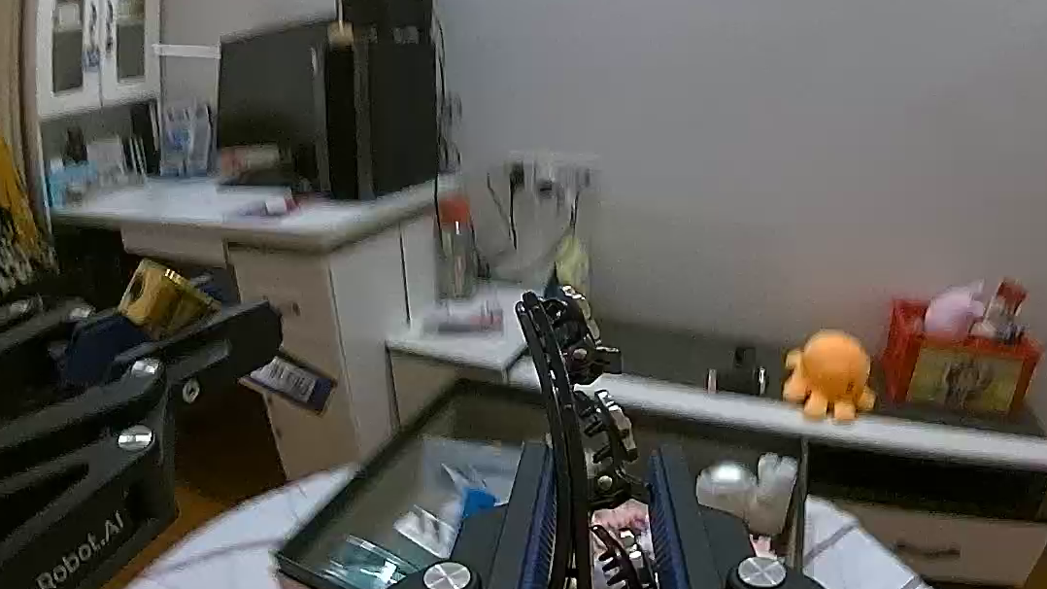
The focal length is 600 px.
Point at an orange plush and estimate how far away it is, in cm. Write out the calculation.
Location: (828, 377)
Opposite edges: (828, 330), (828, 409)
Apparent size = 409 - 330 = 79 px
True size ≈ 15.3 cm
Depth = focal length · true size / apparent size = 600 · 15.3 / 79 = 116.2 cm
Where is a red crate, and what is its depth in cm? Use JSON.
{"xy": [985, 377], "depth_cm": 105.3}
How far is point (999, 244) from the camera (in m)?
1.14
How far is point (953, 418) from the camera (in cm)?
106.0
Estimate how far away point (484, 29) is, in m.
1.34
